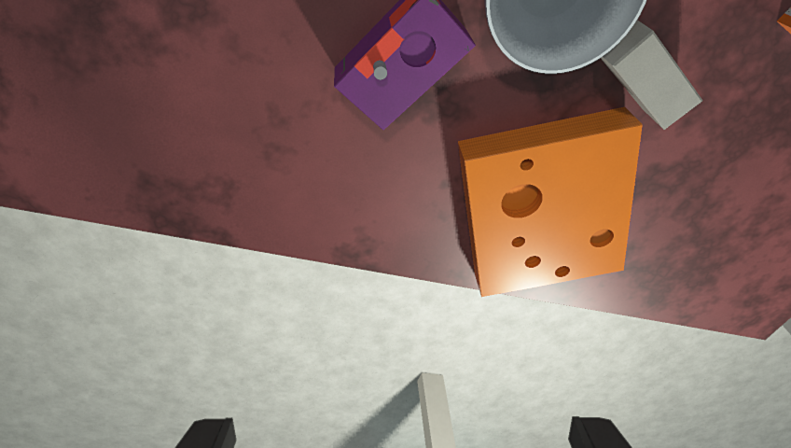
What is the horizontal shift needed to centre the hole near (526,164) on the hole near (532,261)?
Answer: Approximately 0.087 m.
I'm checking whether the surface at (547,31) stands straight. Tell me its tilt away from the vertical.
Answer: Approximately 58 deg.
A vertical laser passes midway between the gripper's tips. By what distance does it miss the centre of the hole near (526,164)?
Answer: Approximately 0.111 m.
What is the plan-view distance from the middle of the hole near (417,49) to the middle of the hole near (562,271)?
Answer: Approximately 0.209 m.
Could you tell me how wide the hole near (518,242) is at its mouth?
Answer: Approximately 0.010 m.
